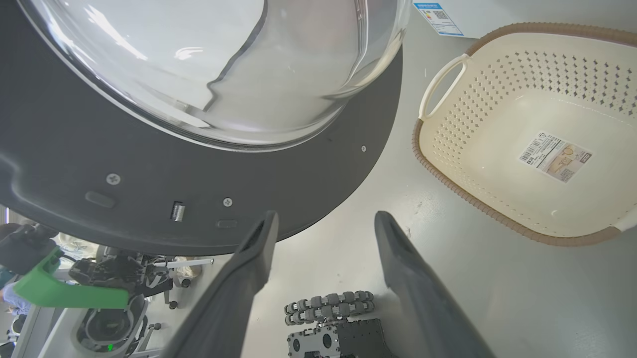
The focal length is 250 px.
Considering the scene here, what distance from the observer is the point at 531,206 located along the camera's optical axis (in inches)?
14.93

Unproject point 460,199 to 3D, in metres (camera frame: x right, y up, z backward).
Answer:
(0.279, 0.001, -0.475)

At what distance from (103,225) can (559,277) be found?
535 mm

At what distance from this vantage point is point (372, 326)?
460 mm

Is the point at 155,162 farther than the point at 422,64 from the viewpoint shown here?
No

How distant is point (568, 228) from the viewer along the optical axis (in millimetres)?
322

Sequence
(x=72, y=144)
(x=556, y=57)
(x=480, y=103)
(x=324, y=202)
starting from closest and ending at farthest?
(x=72, y=144)
(x=324, y=202)
(x=556, y=57)
(x=480, y=103)

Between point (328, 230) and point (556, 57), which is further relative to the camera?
point (328, 230)

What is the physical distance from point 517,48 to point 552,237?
0.282 m

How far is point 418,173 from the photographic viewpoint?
0.556m

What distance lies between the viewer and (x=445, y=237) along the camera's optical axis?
48.0 centimetres

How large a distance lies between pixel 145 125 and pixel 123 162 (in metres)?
0.029

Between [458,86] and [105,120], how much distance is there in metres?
0.460

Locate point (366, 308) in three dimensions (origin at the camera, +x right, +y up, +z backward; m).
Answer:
(0.101, -0.227, -0.513)

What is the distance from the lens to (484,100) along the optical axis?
0.427 meters

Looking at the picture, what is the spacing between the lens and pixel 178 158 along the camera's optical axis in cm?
17.6

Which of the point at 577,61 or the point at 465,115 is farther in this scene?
the point at 465,115

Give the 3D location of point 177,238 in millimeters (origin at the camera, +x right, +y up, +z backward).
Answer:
(-101, -28, -174)

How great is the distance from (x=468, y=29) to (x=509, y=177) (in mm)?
296

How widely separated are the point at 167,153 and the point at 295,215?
4.65 inches

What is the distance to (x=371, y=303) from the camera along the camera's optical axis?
527 millimetres

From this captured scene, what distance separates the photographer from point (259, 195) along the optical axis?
0.215 m

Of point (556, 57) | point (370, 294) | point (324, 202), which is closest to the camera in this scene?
point (324, 202)
